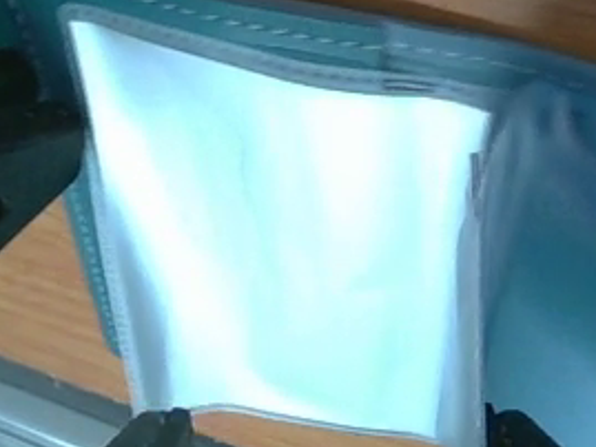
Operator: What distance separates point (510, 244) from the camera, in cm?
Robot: 10.4 cm
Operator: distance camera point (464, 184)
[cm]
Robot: 11.6 cm
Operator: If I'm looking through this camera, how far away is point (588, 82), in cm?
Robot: 9.8 cm
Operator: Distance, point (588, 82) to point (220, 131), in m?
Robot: 0.053 m
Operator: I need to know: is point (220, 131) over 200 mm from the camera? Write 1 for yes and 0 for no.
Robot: 0
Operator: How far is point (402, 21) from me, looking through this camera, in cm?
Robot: 10.3 cm
